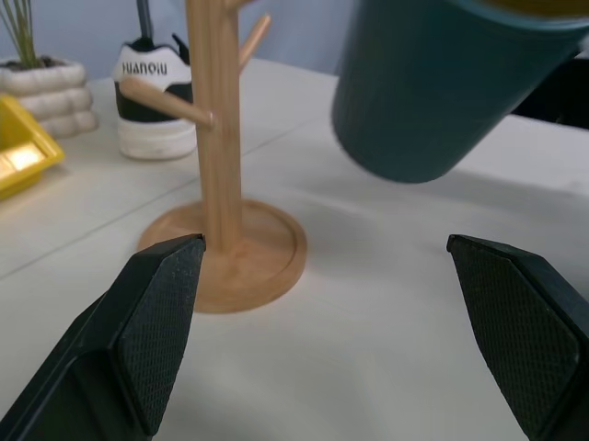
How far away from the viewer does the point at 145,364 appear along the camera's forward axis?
64mm

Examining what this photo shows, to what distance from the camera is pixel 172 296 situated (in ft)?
0.252

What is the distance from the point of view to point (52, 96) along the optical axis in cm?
41.0

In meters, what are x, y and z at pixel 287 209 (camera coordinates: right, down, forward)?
(-0.006, -0.012, 0.337)

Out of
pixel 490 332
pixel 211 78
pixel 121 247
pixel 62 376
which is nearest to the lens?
pixel 62 376

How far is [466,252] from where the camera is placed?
9.5 centimetres

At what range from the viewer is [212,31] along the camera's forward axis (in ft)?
0.618

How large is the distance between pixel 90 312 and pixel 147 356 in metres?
0.013

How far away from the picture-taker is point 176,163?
0.399 metres

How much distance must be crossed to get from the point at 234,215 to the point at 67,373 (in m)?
0.209

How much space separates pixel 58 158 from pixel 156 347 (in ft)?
1.118

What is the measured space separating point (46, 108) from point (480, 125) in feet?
1.468

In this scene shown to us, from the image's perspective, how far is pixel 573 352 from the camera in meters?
0.062

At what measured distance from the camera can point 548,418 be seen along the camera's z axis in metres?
0.062

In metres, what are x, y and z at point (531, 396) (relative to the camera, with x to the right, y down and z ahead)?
(0.044, 0.032, 0.066)

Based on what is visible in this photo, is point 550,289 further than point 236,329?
No

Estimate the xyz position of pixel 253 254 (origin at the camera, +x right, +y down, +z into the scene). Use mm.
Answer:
(-30, 24, 271)

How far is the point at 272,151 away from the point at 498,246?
0.371 metres

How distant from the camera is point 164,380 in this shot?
0.070m

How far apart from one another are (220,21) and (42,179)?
0.275m

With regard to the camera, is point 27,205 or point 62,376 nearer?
point 62,376

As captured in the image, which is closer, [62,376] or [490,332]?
[62,376]

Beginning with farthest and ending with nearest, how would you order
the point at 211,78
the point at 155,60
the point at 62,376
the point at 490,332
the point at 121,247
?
the point at 155,60
the point at 121,247
the point at 211,78
the point at 490,332
the point at 62,376
